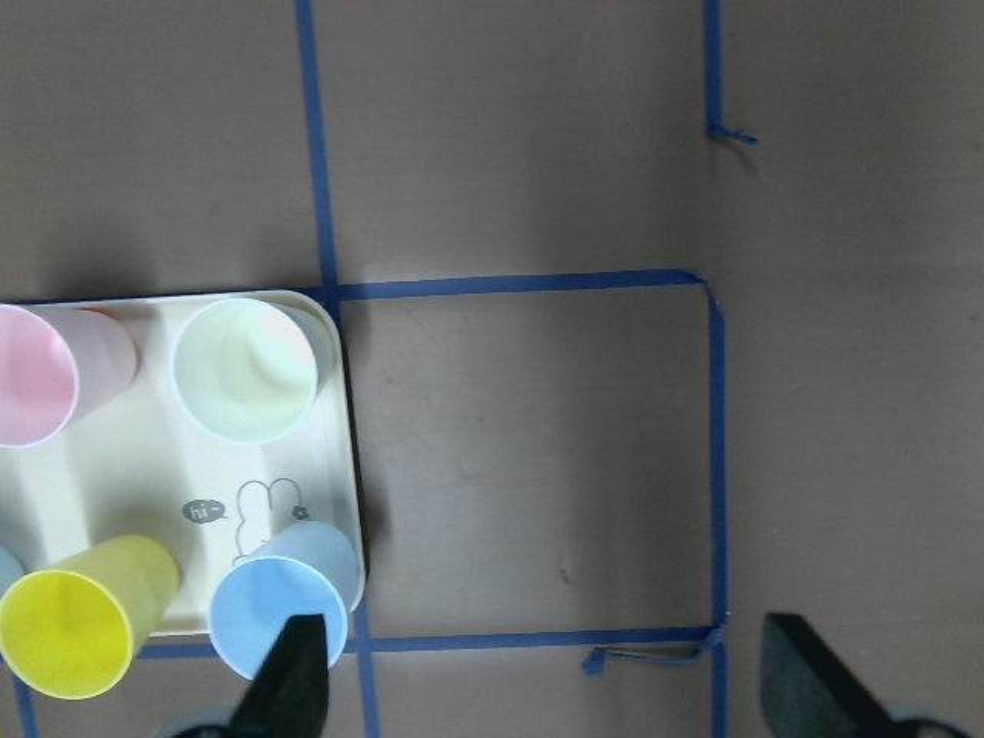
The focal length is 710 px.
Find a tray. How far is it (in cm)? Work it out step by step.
Location: (131, 468)
Endpoints: (166, 298), (188, 634)
Size in pixels = √((188 − 166)² + (634 − 298)²) = 337 px
Physical size ≈ 22.5 cm
Depth = focal length × physical size ÷ size in pixels = 710 × 22.5 ÷ 337 = 47.4 cm
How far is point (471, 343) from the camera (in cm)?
44.9
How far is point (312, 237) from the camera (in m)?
0.44
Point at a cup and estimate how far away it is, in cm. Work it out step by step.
Location: (77, 618)
Endpoints: (67, 559), (119, 679)
Size in pixels = √((119 − 67)² + (679 − 559)²) = 131 px
Physical size ≈ 7.3 cm
Depth = focal length × physical size ÷ size in pixels = 710 × 7.3 ÷ 131 = 39.6 cm
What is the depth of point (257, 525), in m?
0.47
